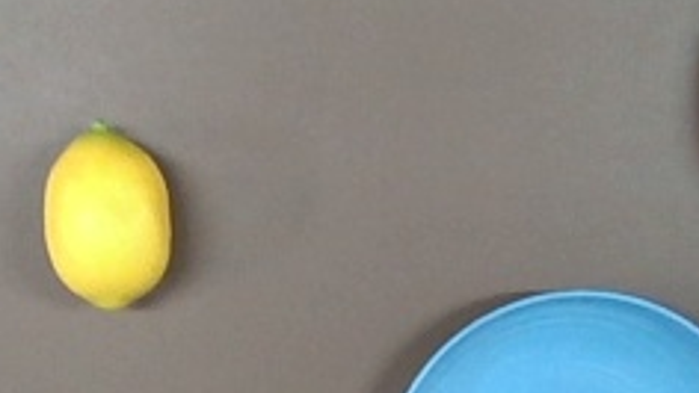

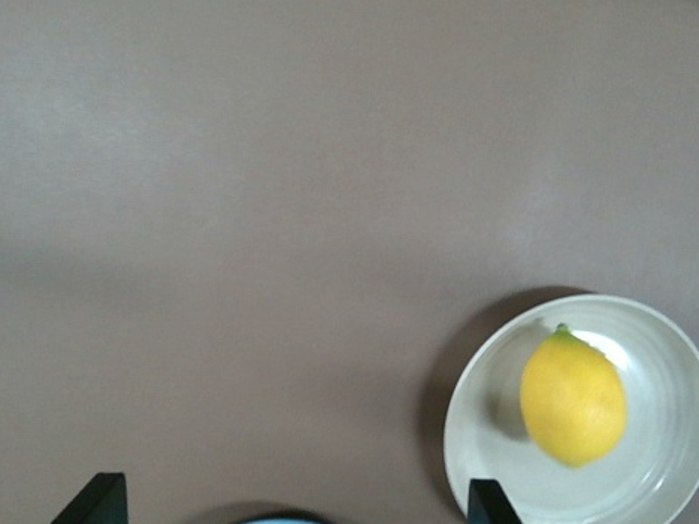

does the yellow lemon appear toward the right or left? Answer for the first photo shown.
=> left
